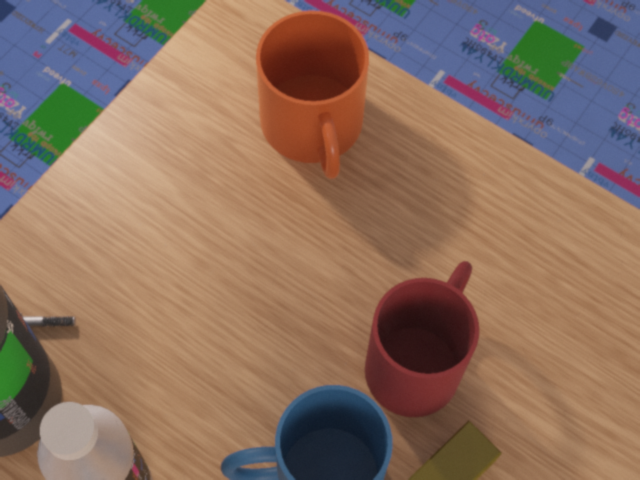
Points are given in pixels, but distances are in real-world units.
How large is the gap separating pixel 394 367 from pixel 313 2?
3.979 feet

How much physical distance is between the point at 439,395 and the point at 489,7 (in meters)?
1.20

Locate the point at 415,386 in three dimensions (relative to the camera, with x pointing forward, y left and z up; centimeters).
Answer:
(68.7, -6.3, -9.6)

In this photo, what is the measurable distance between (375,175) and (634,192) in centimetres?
91.7

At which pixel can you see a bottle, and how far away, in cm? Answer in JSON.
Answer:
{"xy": [88, 446], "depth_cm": 58.3}

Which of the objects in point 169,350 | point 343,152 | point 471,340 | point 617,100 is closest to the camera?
point 471,340

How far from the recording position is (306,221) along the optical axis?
81.9 centimetres

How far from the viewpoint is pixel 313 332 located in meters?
0.78

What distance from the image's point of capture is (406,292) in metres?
0.71

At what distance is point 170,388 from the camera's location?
0.76 m

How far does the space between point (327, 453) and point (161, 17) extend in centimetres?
118.4

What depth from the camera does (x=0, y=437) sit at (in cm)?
69.8

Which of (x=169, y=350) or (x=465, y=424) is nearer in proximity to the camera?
(x=465, y=424)

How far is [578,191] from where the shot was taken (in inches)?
32.86

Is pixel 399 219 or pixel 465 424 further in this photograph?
pixel 399 219

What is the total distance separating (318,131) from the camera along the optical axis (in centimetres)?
79.7

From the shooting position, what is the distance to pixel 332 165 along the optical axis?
0.78 m

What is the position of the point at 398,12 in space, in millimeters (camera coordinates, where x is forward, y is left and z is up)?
(1776, -134, 387)
